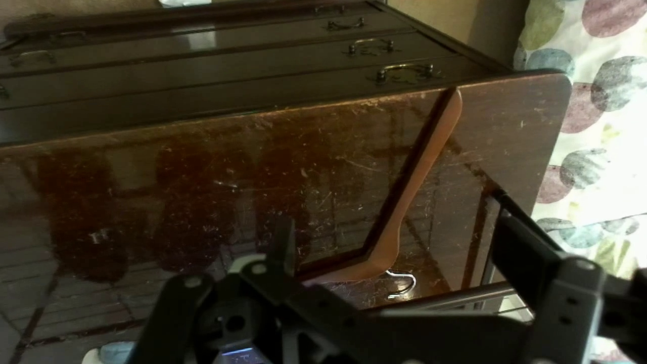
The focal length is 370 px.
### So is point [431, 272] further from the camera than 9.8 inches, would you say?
yes

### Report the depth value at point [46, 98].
19.2 inches

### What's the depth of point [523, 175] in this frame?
19.2 inches

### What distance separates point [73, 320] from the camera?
19.8 inches

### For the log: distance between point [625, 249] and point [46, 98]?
61.5 inches

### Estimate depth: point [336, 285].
21.7 inches

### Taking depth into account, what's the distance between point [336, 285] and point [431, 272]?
5.8 inches

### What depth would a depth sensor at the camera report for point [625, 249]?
47.7 inches

